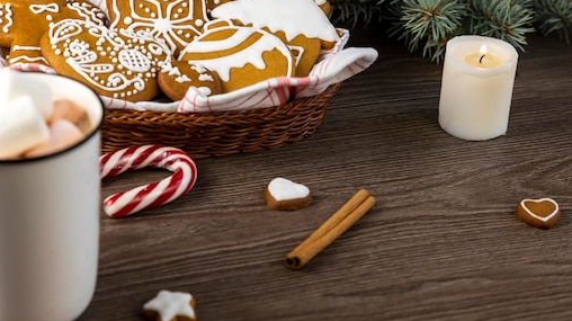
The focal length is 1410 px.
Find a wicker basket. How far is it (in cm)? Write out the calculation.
Pixel: (217, 126)
Endpoints: (103, 135), (323, 117)
Apparent span = √((323 - 103)² + (135 - 117)²) = 221 px
Real span ≈ 13.4 cm
Distance from the camera = focal length × real span / apparent span = 1410 × 13.4 / 221 = 85.5 cm
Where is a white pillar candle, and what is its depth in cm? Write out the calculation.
Pixel: (476, 87)
Endpoints: (471, 140), (482, 36)
Apparent span = √((482 - 471)² + (140 - 36)²) = 105 px
Real span ≈ 6.6 cm
Distance from the camera = focal length × real span / apparent span = 1410 × 6.6 / 105 = 88.6 cm
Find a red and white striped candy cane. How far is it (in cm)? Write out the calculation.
Pixel: (153, 188)
Endpoints: (105, 198), (194, 165)
Apparent span = √((194 - 105)² + (198 - 165)²) = 95 px
Real span ≈ 5.6 cm
Distance from the camera = focal length × real span / apparent span = 1410 × 5.6 / 95 = 83.1 cm
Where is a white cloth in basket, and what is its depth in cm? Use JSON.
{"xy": [196, 100], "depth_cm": 82.3}
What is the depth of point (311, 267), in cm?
77.9
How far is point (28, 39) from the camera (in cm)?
87.5
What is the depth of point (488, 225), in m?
0.82
